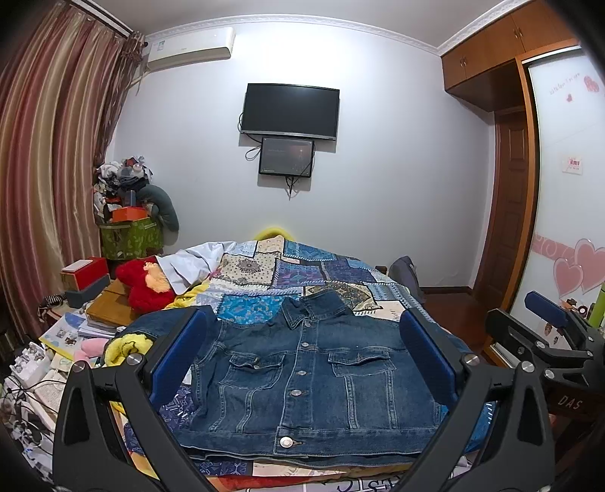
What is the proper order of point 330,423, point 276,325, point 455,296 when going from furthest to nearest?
point 455,296, point 276,325, point 330,423

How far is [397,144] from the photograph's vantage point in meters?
1.739

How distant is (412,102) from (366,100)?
46.0 centimetres

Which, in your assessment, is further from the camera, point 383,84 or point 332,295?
point 383,84

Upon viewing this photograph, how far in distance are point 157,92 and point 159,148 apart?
0.595m

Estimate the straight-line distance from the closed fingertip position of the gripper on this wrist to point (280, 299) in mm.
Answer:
618

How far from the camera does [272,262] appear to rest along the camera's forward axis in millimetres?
1017

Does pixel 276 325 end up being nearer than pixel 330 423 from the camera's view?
No

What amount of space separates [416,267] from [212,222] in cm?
190.0

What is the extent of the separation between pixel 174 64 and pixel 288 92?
1194 millimetres

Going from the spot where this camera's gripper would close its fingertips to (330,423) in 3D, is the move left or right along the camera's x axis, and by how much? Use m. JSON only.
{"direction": "right", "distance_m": 0.038}

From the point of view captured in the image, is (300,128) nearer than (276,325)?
No

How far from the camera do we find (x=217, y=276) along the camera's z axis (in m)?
0.847

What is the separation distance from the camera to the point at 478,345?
124.6cm

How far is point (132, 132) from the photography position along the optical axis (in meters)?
1.572

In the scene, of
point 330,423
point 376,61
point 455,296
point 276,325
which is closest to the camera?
point 330,423

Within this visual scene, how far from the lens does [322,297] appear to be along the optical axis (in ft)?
2.175

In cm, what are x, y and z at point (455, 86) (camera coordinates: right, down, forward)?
(143.0, -147.6, 145.2)

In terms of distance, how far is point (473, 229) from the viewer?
77.12 inches

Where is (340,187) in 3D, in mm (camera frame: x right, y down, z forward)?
(296, -451, 1823)

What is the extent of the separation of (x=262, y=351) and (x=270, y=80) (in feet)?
6.330

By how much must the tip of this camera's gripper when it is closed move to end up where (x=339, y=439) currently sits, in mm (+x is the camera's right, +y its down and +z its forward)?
(47, 219, 89)

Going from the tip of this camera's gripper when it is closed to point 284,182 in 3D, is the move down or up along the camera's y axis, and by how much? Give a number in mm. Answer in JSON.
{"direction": "up", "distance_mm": 515}

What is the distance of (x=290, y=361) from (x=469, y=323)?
1866 millimetres

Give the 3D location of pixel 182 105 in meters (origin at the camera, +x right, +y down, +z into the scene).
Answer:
(-1.053, -1.203, 1.569)

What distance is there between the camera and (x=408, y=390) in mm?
299

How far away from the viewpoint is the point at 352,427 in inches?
9.37
